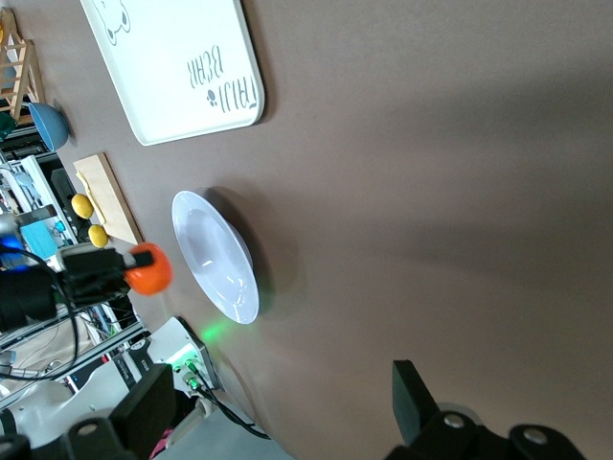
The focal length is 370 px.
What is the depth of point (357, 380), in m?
0.461
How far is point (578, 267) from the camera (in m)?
0.220
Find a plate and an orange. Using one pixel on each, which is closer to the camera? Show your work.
Plate: at (215, 258), depth ~ 60.7 cm
Orange: at (148, 269), depth ~ 52.4 cm
Compare the depths: 52.4 < 60.7
Answer: orange
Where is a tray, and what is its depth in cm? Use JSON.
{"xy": [172, 68], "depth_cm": 46.8}
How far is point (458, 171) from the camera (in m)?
0.251
